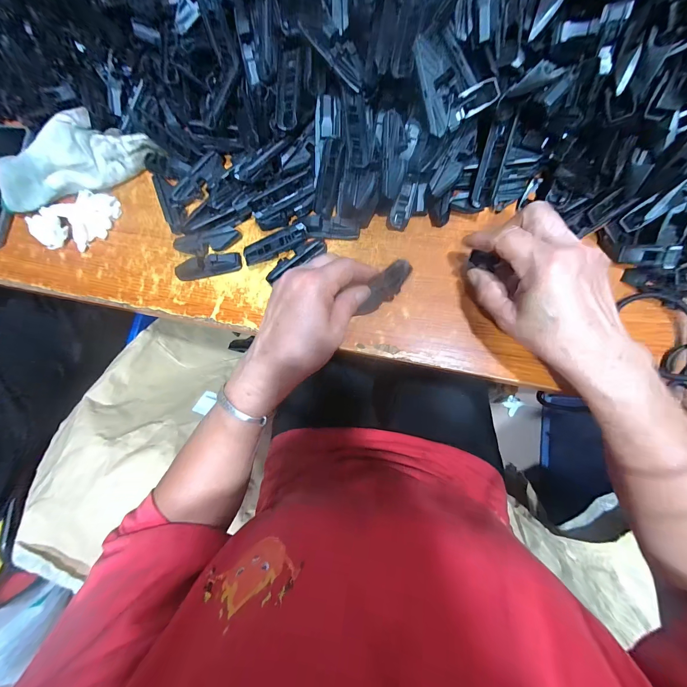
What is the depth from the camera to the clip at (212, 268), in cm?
31.7
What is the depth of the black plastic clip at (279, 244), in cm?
31.2
